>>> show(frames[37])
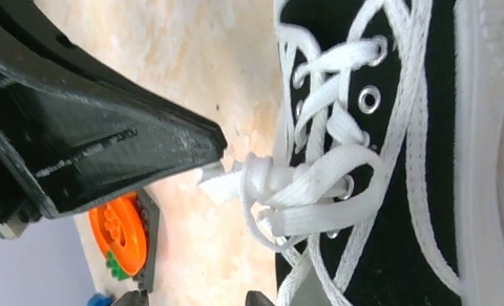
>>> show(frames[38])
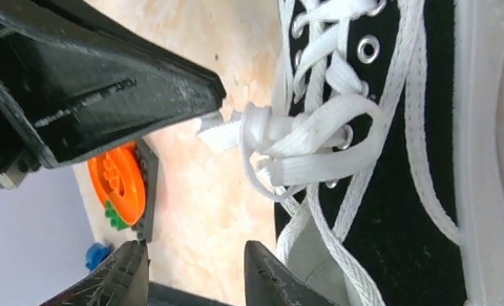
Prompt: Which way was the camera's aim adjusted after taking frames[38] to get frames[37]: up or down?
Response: Up

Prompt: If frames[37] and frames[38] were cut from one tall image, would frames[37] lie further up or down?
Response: Up

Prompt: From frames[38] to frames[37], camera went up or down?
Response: Up

